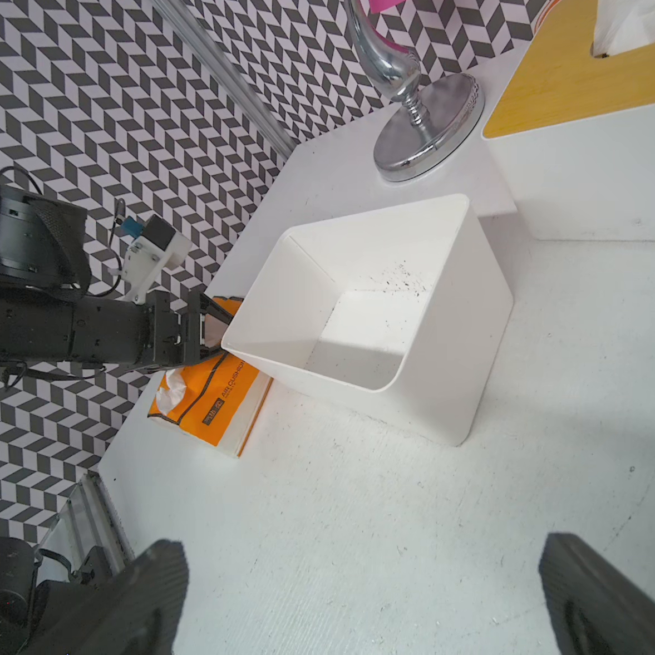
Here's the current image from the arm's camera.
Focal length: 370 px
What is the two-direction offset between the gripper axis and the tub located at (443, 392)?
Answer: Shift 0.062 meters to the right and 0.040 meters down.
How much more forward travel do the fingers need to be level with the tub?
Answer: Around 0.122 meters to go.
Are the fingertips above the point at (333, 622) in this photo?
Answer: Yes.
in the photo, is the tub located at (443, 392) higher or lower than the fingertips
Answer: The tub located at (443, 392) is higher in the photo.
